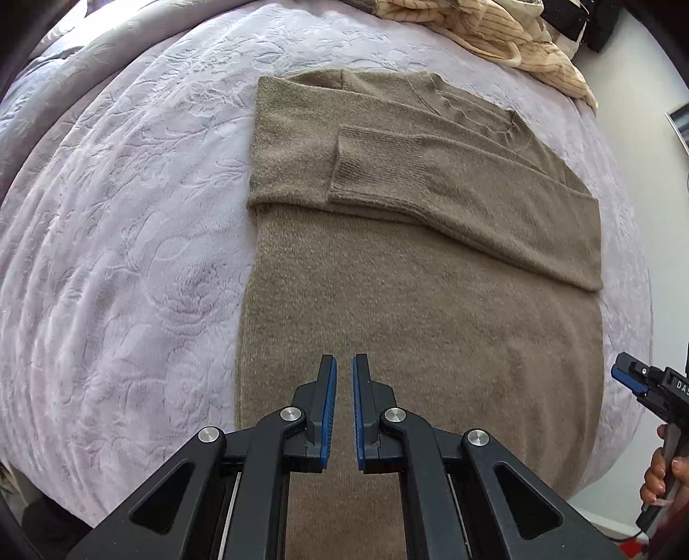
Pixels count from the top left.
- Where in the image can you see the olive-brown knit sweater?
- <409, 275>
